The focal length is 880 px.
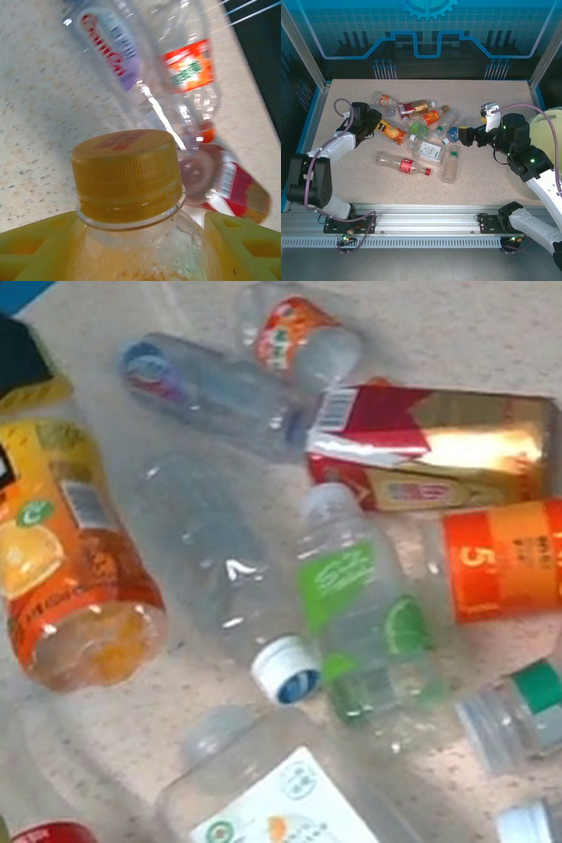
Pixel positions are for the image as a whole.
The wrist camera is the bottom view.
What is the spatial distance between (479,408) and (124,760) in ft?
0.880

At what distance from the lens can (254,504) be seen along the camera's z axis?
0.577 meters

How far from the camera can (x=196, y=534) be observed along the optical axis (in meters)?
0.554

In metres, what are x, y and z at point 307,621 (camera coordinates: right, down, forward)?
(0.014, 0.031, 0.463)

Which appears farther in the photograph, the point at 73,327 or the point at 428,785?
the point at 73,327

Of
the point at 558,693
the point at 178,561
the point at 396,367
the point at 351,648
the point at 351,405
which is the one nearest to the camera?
the point at 558,693

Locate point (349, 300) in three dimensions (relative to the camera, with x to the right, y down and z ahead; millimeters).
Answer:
(54, -207, 690)

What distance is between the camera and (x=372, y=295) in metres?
0.686

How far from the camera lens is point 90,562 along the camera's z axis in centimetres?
40.1

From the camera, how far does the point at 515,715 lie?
1.245 ft

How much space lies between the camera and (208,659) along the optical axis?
510 millimetres

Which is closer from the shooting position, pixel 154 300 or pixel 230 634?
pixel 230 634

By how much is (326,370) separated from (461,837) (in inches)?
12.18

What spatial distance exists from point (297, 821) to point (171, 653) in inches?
6.72

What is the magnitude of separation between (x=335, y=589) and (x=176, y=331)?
37.3 cm

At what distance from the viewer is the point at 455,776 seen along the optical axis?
418 millimetres

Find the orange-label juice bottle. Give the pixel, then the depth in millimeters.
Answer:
(52, 554), 404 millimeters

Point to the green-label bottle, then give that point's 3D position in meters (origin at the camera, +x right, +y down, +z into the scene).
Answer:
[365,610], at (0.041, 0.023, 0.423)

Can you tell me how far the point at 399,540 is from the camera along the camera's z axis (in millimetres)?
498
